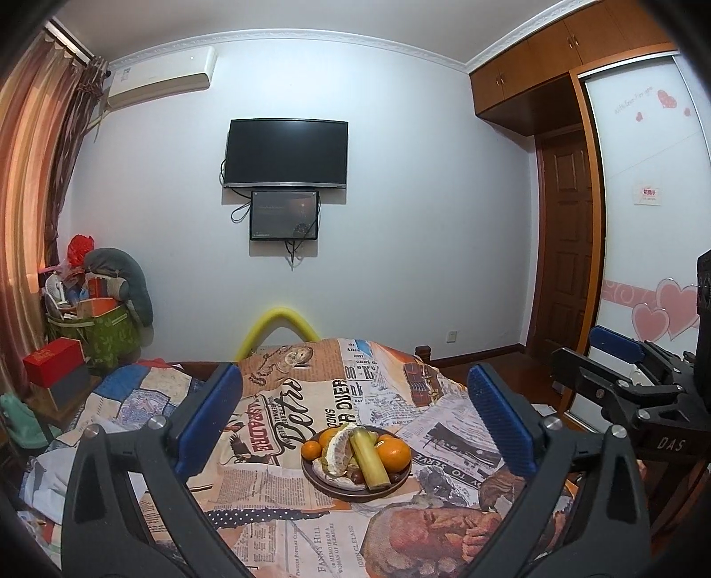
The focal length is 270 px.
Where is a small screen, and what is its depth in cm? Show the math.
Position in the image: (285, 214)
Opposite edges: (283, 241), (284, 189)
Size in the image = sqrt((284 - 283)^2 + (241 - 189)^2) = 52 px
Real size: about 29.6 cm
Distance from the camera = focal length * real size / size in the image = 270 * 29.6 / 52 = 153.7 cm
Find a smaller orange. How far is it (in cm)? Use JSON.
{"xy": [311, 450], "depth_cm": 40.8}
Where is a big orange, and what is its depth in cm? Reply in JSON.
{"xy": [392, 455], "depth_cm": 38.8}
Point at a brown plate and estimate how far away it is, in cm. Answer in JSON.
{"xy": [342, 493], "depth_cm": 33.2}
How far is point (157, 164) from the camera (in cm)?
127.2
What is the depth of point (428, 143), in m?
1.705
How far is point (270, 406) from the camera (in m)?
0.568
